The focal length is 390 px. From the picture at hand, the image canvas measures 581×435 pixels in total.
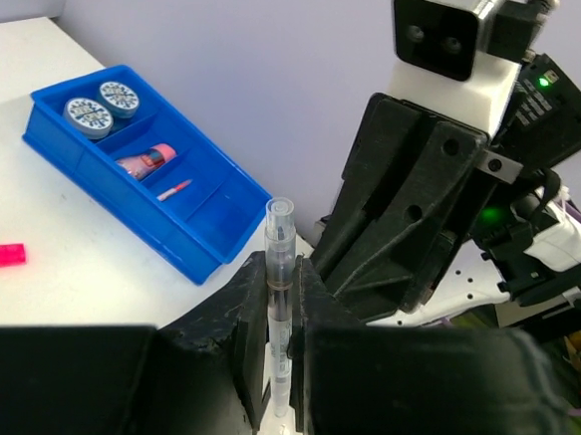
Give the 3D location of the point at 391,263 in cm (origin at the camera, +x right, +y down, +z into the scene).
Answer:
(5.1, 2.3, 19.7)

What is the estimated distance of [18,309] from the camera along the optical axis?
44.0cm

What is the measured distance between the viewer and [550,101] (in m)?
0.216

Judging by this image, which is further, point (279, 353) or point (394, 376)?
point (279, 353)

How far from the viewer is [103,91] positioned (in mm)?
608

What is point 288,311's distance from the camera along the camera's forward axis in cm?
14.8

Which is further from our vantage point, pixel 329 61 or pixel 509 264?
pixel 329 61

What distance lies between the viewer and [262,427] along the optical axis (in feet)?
1.764

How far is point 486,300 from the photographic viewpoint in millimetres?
502

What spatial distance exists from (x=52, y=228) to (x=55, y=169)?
0.101m

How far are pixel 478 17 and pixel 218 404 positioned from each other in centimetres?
16.7

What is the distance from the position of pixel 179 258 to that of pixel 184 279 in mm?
36

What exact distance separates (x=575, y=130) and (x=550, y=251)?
252mm

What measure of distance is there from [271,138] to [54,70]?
0.397 meters

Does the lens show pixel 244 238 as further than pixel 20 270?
Yes

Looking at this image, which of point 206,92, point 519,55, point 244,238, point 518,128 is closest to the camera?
point 519,55

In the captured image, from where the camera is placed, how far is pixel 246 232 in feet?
2.037

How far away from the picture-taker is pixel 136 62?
782 mm

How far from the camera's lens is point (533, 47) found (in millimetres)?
575

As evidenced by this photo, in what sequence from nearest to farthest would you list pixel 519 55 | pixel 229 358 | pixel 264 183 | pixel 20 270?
pixel 229 358 < pixel 519 55 < pixel 20 270 < pixel 264 183

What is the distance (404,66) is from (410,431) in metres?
0.196

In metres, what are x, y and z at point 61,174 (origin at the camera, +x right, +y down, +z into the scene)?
(-0.333, -0.062, 0.570)

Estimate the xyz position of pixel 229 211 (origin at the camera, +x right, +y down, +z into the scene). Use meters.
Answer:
(-0.114, -0.011, 0.737)
